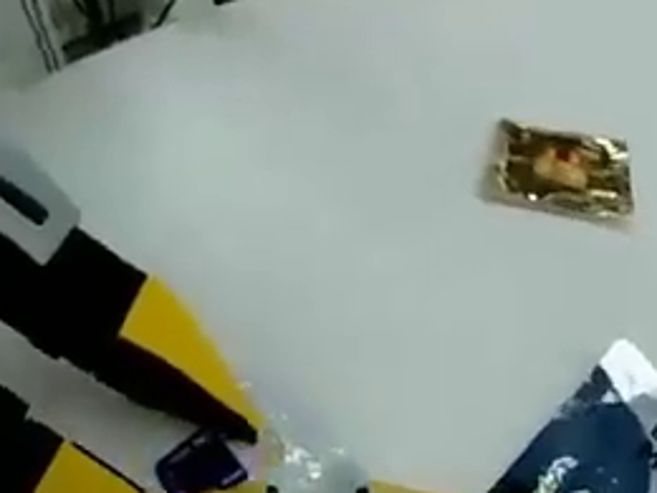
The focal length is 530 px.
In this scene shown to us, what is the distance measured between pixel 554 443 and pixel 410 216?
0.10 meters

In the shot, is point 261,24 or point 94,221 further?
point 261,24

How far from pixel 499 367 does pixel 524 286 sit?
0.04 metres

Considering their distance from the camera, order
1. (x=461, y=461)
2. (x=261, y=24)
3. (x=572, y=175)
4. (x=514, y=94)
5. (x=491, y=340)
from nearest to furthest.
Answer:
(x=461, y=461) < (x=491, y=340) < (x=572, y=175) < (x=514, y=94) < (x=261, y=24)

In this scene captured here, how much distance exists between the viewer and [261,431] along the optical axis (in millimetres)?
144

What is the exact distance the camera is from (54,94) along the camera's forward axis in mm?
338

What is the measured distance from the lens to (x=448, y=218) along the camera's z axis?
20.3 cm

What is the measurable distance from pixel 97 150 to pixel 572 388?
253mm

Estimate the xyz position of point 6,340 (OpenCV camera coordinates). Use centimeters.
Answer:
(-12.4, 3.6, 17.7)

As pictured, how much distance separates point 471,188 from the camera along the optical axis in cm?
21.5

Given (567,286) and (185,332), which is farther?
(567,286)

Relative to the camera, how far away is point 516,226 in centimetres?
19.6

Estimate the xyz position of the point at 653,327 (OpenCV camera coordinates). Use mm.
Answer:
(108, 27, 154)

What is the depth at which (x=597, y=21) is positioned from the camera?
35.2 cm

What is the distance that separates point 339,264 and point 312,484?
0.08 m

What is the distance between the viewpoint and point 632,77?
0.28 metres

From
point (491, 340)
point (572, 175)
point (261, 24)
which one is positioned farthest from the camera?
point (261, 24)

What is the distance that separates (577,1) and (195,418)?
43.3 centimetres

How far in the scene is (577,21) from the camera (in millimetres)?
351

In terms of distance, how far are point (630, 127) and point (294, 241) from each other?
182mm

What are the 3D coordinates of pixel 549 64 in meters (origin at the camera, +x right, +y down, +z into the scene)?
(0.136, -0.112, 0.296)

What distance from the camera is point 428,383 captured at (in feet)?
0.50

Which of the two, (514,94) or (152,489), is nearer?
(152,489)
